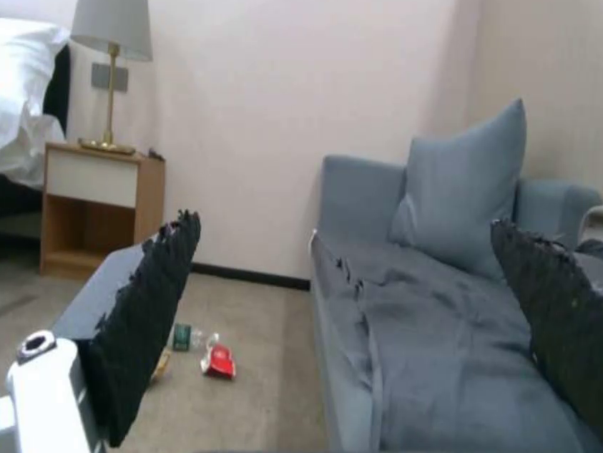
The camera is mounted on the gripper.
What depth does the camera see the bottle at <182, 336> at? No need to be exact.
The bottle at <182, 336> sits about 1.2 m away.
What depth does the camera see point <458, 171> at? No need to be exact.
Point <458, 171> sits about 1.3 m away.
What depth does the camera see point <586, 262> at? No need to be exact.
Point <586, 262> sits about 0.1 m away.
